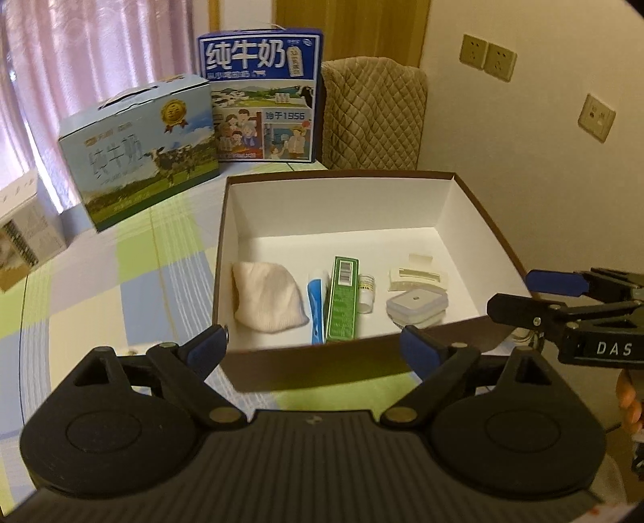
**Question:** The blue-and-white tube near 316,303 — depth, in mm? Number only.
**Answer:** 366

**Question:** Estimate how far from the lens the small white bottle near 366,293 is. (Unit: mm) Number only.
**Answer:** 379

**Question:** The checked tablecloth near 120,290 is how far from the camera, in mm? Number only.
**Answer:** 382

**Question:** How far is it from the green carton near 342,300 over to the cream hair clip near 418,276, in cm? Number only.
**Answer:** 14.2

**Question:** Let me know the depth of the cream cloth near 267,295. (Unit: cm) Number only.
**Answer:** 35.1

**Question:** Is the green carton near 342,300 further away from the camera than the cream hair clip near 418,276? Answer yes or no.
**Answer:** No

